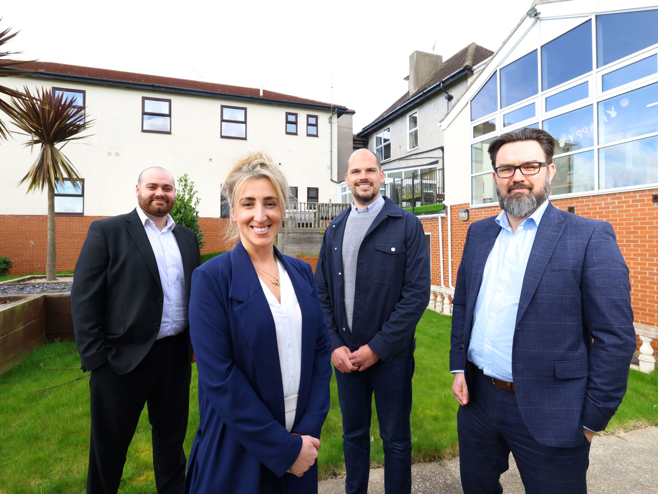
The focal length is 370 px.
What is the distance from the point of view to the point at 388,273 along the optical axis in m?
2.53

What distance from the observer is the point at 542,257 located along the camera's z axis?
1741 millimetres

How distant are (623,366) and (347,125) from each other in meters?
21.8

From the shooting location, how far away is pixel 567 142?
7.52m

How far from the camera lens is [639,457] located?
306cm

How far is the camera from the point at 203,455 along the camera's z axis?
59.5 inches

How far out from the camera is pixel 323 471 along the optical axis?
2855mm

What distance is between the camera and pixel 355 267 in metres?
2.63

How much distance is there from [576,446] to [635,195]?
6.37 meters

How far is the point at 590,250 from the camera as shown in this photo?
167 cm

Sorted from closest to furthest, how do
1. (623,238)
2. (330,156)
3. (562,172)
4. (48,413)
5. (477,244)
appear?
(477,244)
(48,413)
(623,238)
(562,172)
(330,156)

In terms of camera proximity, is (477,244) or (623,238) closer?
(477,244)

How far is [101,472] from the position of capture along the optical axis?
222 centimetres

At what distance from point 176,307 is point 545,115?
8623 mm

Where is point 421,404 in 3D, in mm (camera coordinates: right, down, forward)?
(990, 1677, 3951)

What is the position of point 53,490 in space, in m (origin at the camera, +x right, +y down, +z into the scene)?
(-1.86, 1.64, 2.50)

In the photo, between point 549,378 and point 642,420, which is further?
point 642,420

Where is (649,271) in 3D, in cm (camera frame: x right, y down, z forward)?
(526, 39, 607)

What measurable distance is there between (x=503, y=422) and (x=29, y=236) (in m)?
18.0

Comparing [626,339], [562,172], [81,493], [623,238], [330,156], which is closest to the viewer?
[626,339]

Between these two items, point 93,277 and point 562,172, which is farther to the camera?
point 562,172

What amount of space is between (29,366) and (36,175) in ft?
18.6

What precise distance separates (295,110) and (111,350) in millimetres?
17867
